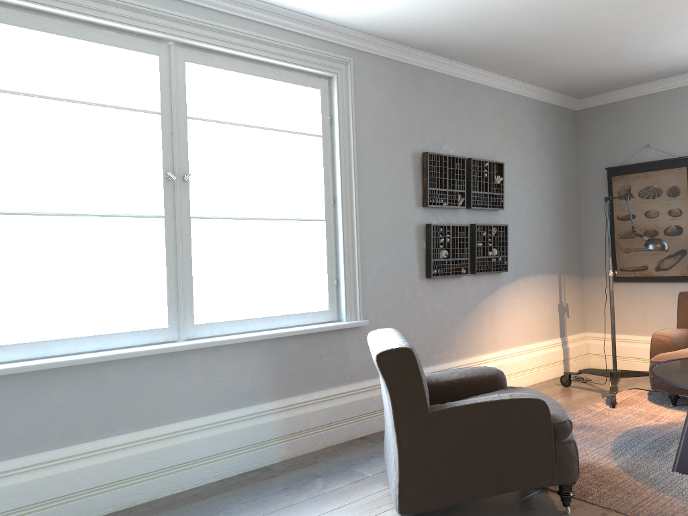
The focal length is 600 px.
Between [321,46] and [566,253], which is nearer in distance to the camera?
[321,46]

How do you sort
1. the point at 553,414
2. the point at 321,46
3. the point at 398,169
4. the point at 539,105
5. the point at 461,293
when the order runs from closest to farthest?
the point at 553,414, the point at 321,46, the point at 398,169, the point at 461,293, the point at 539,105

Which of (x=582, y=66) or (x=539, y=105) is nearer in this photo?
(x=582, y=66)

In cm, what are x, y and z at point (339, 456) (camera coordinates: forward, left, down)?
(361, 3, 123)

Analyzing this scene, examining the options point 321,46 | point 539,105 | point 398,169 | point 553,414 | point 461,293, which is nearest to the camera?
point 553,414

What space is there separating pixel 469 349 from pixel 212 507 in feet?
8.58

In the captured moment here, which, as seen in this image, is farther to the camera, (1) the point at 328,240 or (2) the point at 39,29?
(1) the point at 328,240

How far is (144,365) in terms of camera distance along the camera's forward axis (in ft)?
10.1

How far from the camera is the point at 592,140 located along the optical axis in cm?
605

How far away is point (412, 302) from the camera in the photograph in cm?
443

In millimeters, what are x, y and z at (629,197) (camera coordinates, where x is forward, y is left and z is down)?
(5738, -2753, -542)

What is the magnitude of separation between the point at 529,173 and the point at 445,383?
9.69 ft

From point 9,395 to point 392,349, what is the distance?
1.72 m

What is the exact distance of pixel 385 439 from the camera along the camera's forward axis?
10.6 ft

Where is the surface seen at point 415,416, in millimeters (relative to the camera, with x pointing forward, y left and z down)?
(2619, -314, 712)

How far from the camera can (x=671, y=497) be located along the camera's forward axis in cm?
280

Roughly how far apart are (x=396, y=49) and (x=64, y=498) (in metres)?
3.49

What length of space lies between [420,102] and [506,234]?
1.42 m

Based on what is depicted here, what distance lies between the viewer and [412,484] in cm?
262

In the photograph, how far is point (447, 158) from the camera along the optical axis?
15.2ft

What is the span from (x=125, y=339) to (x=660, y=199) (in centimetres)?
485

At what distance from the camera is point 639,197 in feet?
18.6

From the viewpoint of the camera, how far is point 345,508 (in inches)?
112
